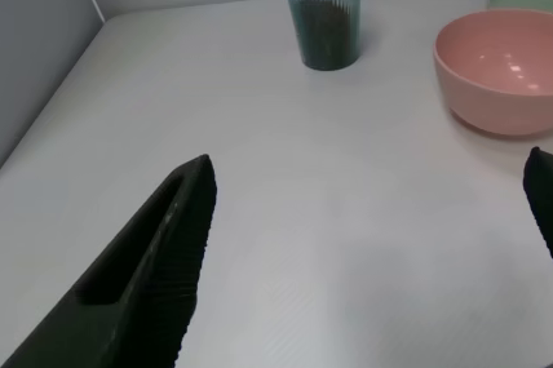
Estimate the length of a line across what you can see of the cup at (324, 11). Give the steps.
Actual span ≈ 7.4 cm
Edges: (291, 11), (359, 11)
Span in the image = 359 − 291 = 68 px
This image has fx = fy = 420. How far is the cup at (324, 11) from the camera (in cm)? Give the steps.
Depth = focal length × actual span / span in the image = 420 × 7.4 / 68 = 45.7 cm
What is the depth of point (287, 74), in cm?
49.8
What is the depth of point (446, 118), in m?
0.418
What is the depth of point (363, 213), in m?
0.342
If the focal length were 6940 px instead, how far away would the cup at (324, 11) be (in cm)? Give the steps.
Depth = focal length × actual span / span in the image = 6940 × 7.4 / 68 = 755.2 cm
